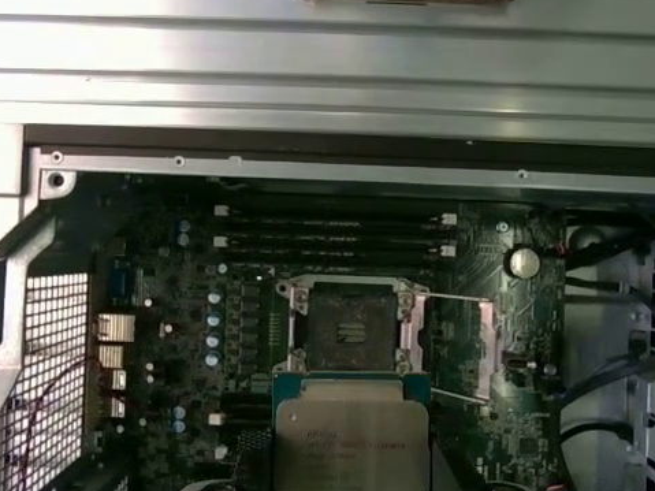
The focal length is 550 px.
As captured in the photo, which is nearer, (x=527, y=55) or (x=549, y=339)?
(x=549, y=339)

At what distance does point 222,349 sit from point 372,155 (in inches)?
7.90

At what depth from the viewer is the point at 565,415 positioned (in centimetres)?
37.9

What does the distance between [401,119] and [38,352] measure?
274mm

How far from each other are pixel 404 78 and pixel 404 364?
20.1 centimetres

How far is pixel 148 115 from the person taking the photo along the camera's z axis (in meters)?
0.388

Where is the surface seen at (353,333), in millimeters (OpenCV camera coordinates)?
(17, 58, 363)

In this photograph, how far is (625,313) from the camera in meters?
0.381

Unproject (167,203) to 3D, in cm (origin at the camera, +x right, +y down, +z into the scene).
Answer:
(-10.7, -2.8, 36.2)

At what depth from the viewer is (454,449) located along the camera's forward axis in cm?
14.1

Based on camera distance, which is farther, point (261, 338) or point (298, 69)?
point (298, 69)

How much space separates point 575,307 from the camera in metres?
0.381

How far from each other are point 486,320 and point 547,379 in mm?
89

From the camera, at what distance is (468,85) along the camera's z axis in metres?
0.392

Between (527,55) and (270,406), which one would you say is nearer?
(270,406)

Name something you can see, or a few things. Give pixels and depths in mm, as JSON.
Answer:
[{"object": "cpu", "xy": [352, 471], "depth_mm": 150}]

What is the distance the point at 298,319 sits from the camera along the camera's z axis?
363mm

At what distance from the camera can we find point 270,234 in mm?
363
